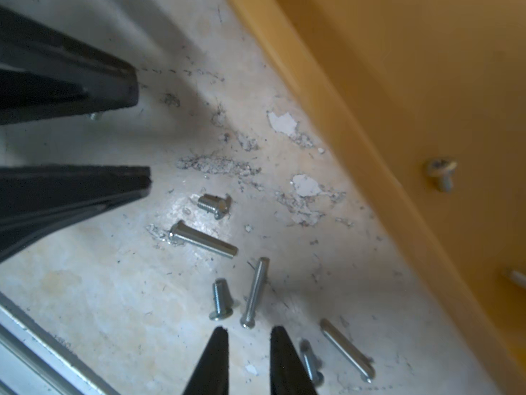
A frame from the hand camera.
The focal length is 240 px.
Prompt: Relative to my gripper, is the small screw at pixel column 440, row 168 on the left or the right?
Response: Right, I think.

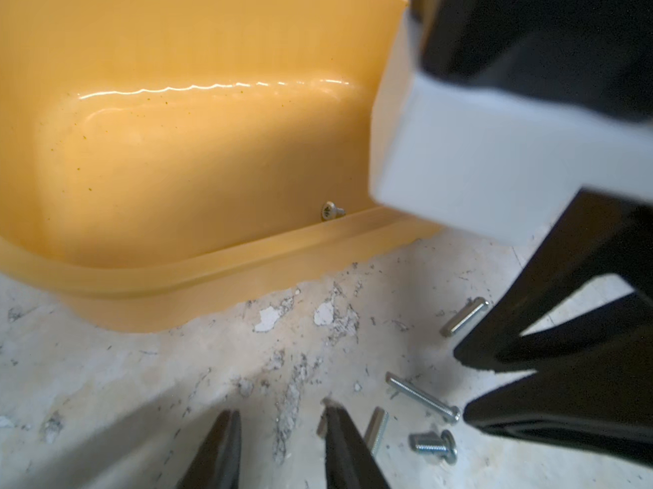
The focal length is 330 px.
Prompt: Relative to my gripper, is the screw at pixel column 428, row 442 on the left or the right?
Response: Right, I think.

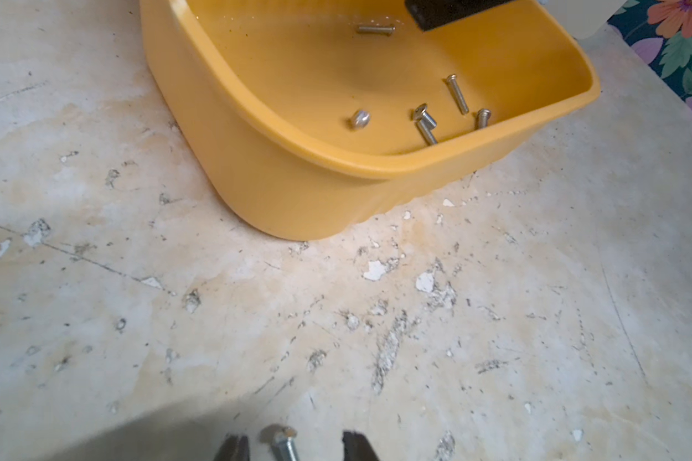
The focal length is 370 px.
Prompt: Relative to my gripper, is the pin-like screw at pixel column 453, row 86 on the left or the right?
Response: Right, I think.

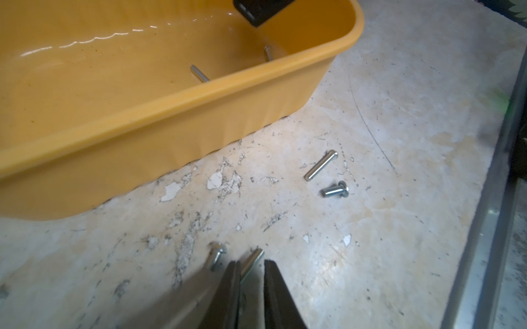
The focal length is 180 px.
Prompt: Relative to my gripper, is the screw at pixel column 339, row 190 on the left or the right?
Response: Right, I think.

